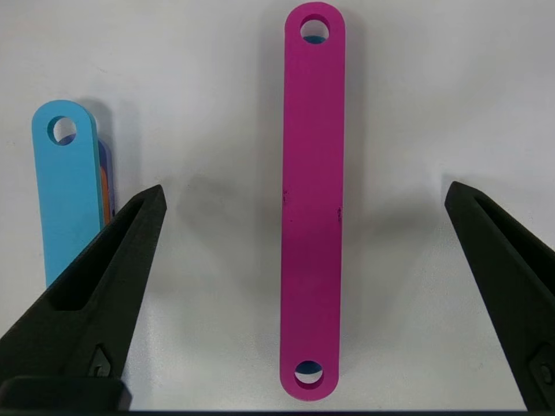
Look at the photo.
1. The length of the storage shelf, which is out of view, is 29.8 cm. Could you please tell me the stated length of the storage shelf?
29.8 cm
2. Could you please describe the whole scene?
A magenta strip with rounded ends and a hole at each end lies upright in the middle of a pale surface, with some blue showing through its holes. To the left, a light blue strip lies over other coloured pieces, partly hidden by a dark gripper finger. A second dark finger is visible on the right.
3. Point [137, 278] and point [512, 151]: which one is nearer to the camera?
point [137, 278]
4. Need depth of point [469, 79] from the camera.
about 130mm
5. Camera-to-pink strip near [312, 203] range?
about 121mm
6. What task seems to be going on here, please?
Picking up or placing flat strips
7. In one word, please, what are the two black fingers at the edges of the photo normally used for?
Gripping
